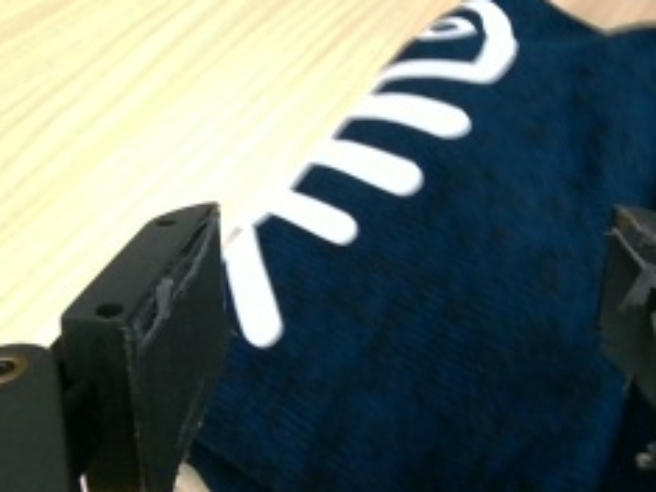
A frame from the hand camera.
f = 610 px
If you stretched a string from the garment seen at (492, 244) straight to pixel (297, 278), how long would it be in millimetres?
=> approximately 49 mm
Answer this for the image: pixel (261, 378) closer to the camera than pixel (629, 225)?
=> no
Give me the range from the camera to pixel (568, 205). Use millimetres.
=> approximately 146 mm
